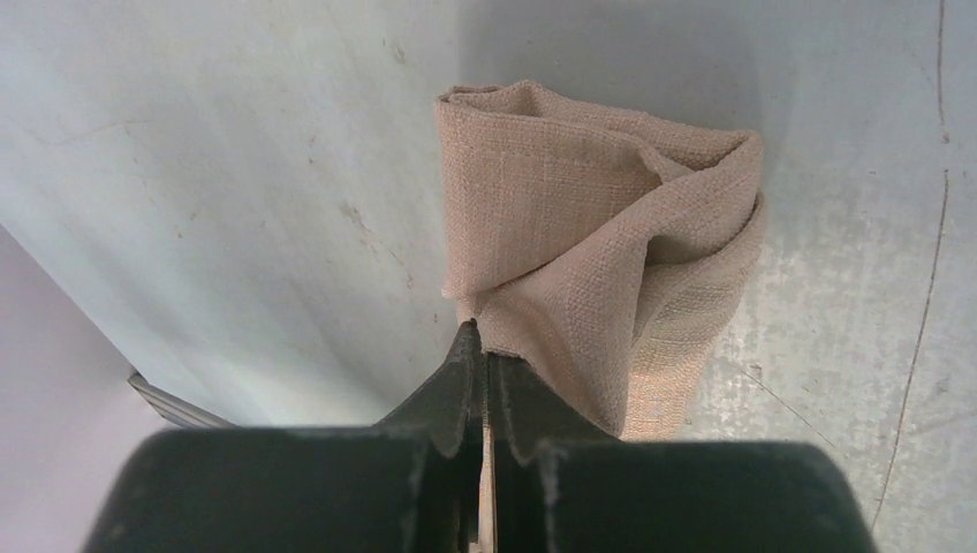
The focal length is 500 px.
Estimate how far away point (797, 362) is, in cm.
13.1
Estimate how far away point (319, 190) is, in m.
0.19
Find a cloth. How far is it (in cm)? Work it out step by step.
Pixel: (581, 279)
Edges: (446, 230), (740, 296)
Span in pixels = √((740 − 446)² + (296 − 230)²) = 301 px
True span ≈ 7.5 cm
Distance = focal length × true span / span in pixels = 500 × 7.5 / 301 = 12.5 cm
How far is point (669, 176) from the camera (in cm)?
10.5
